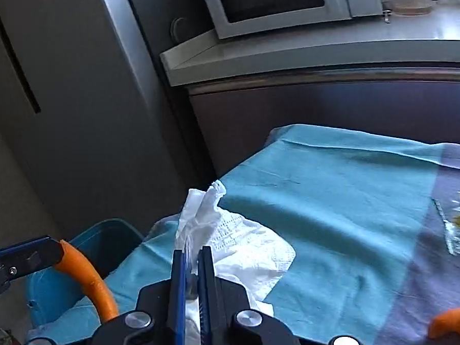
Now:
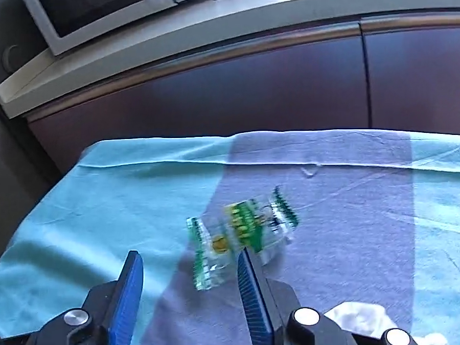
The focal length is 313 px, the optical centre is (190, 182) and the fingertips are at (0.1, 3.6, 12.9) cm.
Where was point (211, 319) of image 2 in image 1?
[453, 280]
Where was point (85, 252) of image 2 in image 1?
[320, 215]
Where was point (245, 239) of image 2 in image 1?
out of view
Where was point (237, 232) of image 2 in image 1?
out of view
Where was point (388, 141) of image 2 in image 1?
out of view
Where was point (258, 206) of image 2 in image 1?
out of view
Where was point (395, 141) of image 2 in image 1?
out of view
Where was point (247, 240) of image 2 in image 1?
out of view
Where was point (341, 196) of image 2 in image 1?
out of view
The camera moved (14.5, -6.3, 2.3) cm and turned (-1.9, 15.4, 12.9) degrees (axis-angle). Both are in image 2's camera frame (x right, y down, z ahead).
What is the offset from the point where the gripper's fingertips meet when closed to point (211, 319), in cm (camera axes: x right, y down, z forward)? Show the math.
In image 1: (453, 280)
Lens distortion: too large to triangulate
Estimated depth ≈ 19.3 cm
Right of the camera ≈ 1.4 cm
Down from the camera ≈ 9.1 cm
From the fingertips = (right, down, depth) − fingertips = (1.4, 9.1, 19.3) − (0.1, 3.6, 12.9) = (1.3, 5.5, 6.4) cm
Between the fingers? no
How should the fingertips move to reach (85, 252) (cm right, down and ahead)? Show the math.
In image 1: (320, 215)
Lens distortion: too large to triangulate
Estimated depth ≈ 27.5 cm
Right of the camera ≈ -9.8 cm
Down from the camera ≈ 6.6 cm
From the fingertips = (right, down, depth) − fingertips = (-9.8, 6.6, 27.5) − (0.1, 3.6, 12.9) = (-9.9, 3.0, 14.6) cm
Between the fingers? no
